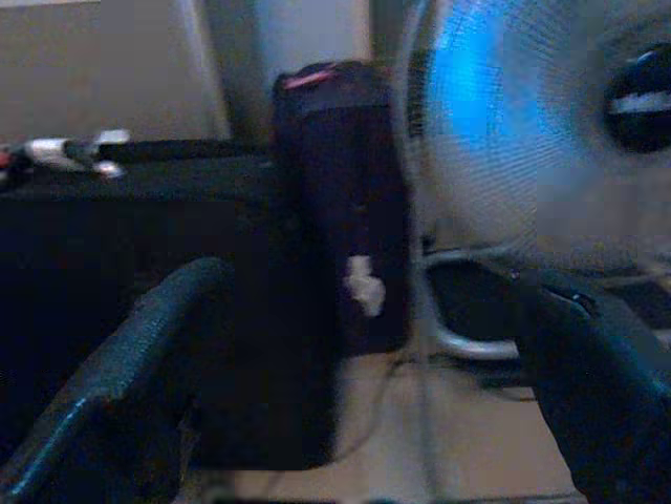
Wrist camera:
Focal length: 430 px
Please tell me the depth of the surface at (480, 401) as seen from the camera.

89.7 cm

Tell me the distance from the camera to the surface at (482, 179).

45.7 cm

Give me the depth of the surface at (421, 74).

42.6 cm

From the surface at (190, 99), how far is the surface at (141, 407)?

73.6 cm

